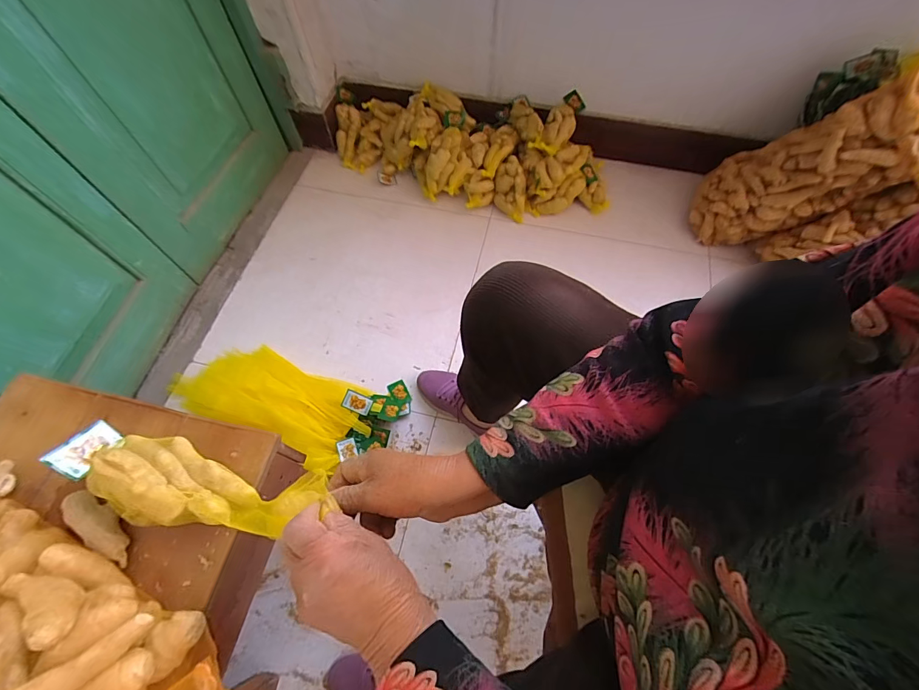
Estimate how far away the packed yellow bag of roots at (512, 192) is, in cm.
113.2
